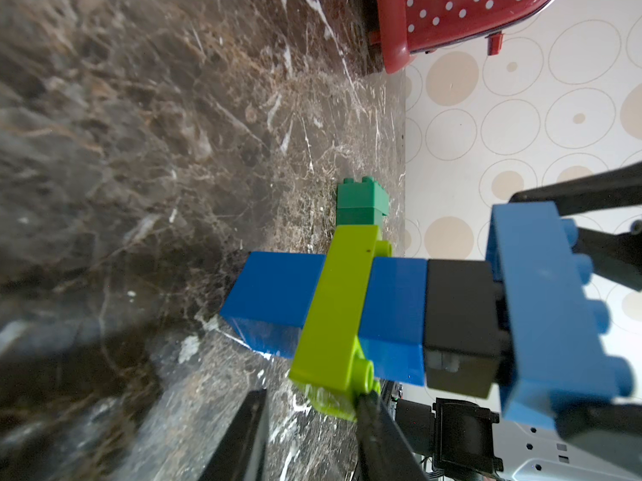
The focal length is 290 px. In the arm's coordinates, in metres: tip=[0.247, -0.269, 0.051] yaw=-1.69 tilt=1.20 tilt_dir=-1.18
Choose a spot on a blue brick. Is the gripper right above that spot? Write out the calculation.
Blue brick: pixel (392, 323)
Spot straight below the gripper: (310, 404)
Gap right in the image ≈ 0.005 m
Gap up in the image ≈ 0.027 m
Image right, in the arm's axes = (cos(yaw), sin(yaw)) = (cos(-1.69), sin(-1.69)) = (-0.119, -0.993)
Image up, in the arm's axes = (-sin(yaw), cos(yaw)) = (0.993, -0.119)
Move = gap right * image right + gap up * image up = 0.005 * (-0.119, -0.993) + 0.027 * (0.993, -0.119) = (0.026, -0.008) m
New position = tip + move = (0.247, -0.269) + (0.026, -0.008) = (0.273, -0.277) m
Distance to move = sqrt(0.026^2 + (-0.008)^2) = 0.027 m
Lined up (within 0.02 m)? 0.027 >= 0.02, so no
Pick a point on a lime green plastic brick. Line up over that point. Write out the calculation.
Lime green plastic brick: pixel (332, 371)
Spot straight below the gripper: (310, 404)
Gap right in the image ≈ -0.007 m, after correcting for the viewing angle (in raw pixels, the point is right of the landing spot)
Gap up in the image ≈ 0.014 m
Image right, in the arm's axes = (cos(yaw), sin(yaw)) = (cos(-1.69), sin(-1.69)) = (-0.119, -0.993)
Image up, in the arm's axes = (-sin(yaw), cos(yaw)) = (0.993, -0.119)
Move = gap right * image right + gap up * image up = -0.007 * (-0.119, -0.993) + 0.014 * (0.993, -0.119) = (0.015, 0.005) m
New position = tip + move = (0.247, -0.269) + (0.015, 0.005) = (0.262, -0.264) m
Distance to move = sqrt(0.015^2 + 0.005^2) = 0.016 m
Already lined up (within 0.02 m)? 0.016 < 0.02, so yes
